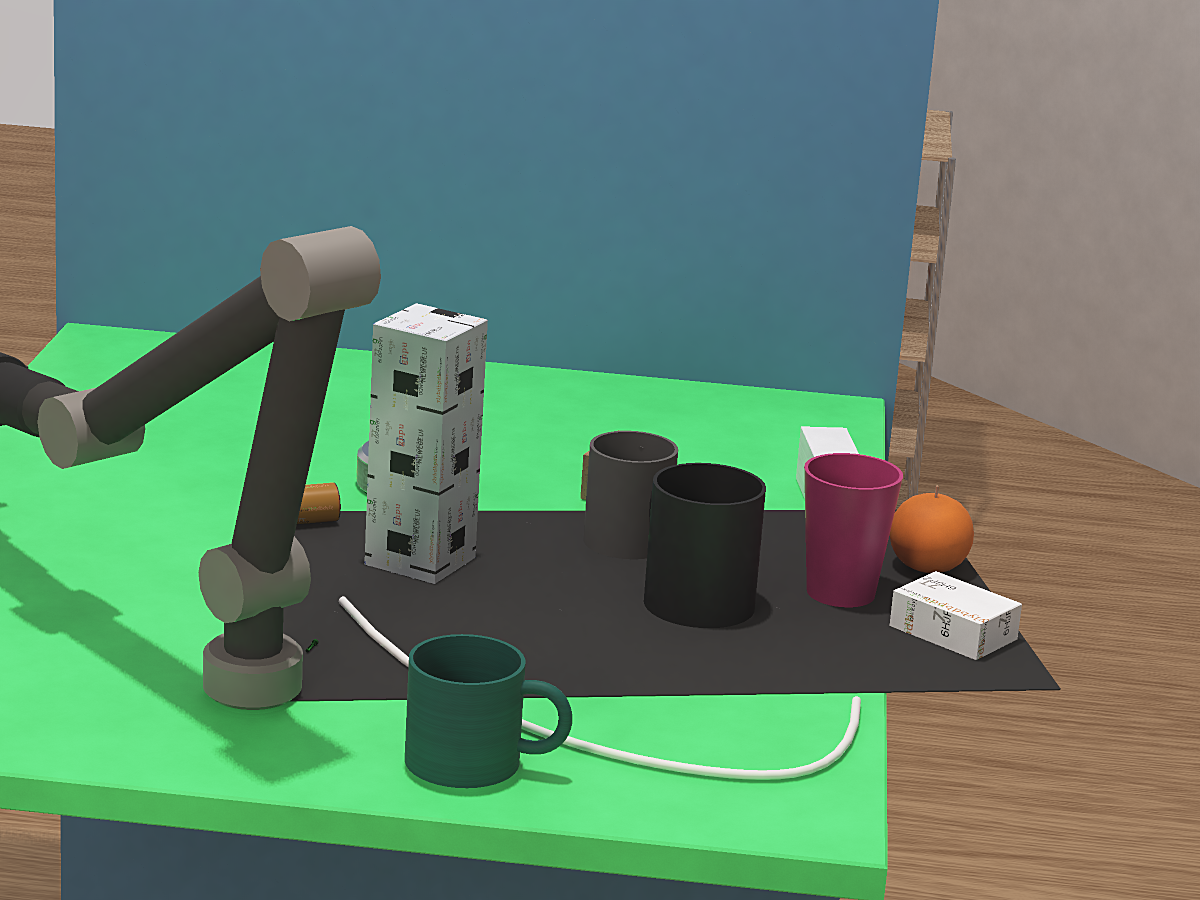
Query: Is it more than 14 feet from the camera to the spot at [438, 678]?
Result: no
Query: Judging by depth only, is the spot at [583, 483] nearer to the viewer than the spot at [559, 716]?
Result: no
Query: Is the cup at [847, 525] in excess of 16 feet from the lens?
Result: no
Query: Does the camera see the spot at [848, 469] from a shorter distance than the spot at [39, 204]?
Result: yes
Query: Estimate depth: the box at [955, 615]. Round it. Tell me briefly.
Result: 7 feet or so.
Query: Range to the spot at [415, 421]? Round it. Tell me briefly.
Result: 7 feet.
